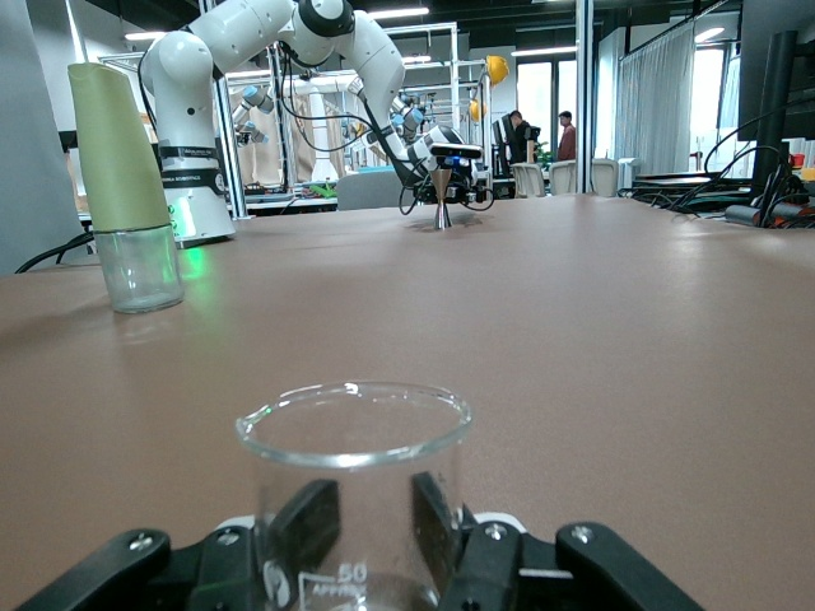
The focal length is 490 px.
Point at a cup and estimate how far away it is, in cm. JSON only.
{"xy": [361, 514], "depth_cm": 10.3}
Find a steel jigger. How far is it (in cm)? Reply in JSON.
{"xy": [439, 177], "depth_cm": 99.4}
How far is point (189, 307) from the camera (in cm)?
51.7
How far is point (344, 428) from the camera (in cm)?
13.5
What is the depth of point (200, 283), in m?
0.638
